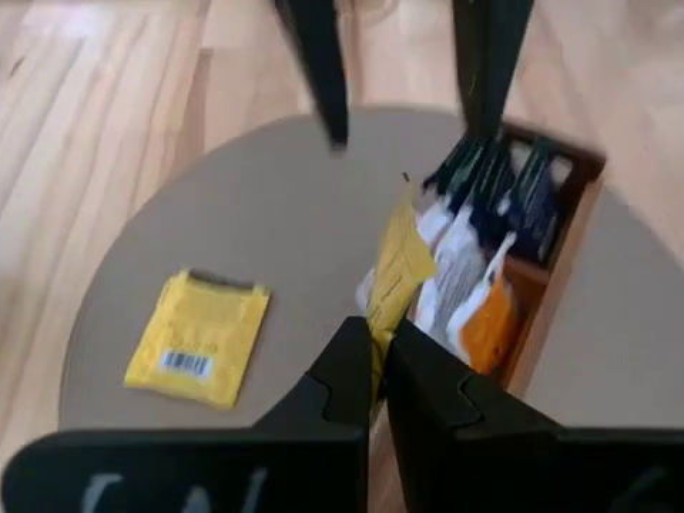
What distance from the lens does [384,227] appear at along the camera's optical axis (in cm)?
31.4

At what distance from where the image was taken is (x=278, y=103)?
380mm

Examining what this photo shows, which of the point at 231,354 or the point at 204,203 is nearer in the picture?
the point at 231,354

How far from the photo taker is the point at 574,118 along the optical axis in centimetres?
36.6

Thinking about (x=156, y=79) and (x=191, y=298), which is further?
(x=156, y=79)

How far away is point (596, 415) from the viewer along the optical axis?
9.75 inches

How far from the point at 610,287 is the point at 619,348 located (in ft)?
0.13

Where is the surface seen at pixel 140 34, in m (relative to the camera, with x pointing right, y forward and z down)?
(-0.190, 0.431, -0.209)

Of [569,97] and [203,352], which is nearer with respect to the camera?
[203,352]

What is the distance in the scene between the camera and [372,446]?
9.21 inches

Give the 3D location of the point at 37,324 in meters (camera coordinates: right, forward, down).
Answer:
(-0.188, 0.280, 0.042)

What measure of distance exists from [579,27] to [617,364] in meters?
0.33

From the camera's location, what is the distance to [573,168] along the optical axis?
0.877 ft

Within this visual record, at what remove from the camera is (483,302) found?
202 millimetres

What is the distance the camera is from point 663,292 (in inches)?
11.21

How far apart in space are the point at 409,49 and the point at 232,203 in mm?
221

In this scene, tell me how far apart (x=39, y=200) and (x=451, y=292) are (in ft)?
0.99
